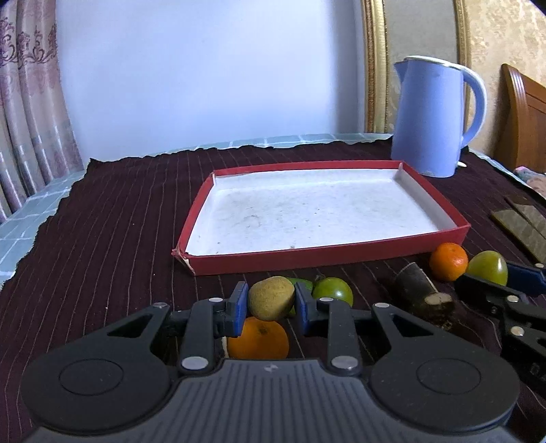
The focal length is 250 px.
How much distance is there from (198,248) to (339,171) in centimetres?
24.4

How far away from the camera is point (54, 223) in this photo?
361mm

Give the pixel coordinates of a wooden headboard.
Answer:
[526, 119]

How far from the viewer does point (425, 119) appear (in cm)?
37.9

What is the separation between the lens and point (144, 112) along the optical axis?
0.826 m

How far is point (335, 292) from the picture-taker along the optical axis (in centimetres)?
19.0

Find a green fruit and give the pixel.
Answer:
(333, 291)

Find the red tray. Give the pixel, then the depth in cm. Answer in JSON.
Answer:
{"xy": [328, 256], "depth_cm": 23.4}

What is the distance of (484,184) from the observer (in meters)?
0.384

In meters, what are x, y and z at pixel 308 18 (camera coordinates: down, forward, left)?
(-0.686, 0.628, -0.122)

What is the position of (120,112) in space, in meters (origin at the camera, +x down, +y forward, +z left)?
(-0.460, 0.818, 0.602)

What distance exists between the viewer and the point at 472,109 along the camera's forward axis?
25.87 inches

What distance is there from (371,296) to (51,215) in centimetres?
58.4

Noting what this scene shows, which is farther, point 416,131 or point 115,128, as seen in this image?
point 115,128

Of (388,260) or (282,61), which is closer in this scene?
(388,260)

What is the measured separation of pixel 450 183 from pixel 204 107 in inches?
31.51

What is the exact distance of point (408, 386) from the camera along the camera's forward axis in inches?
1.80

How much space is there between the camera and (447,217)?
272mm

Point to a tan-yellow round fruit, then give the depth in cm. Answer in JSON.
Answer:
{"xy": [270, 298], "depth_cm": 13.0}

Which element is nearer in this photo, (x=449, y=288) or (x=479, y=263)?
(x=479, y=263)

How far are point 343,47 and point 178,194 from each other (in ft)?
2.387
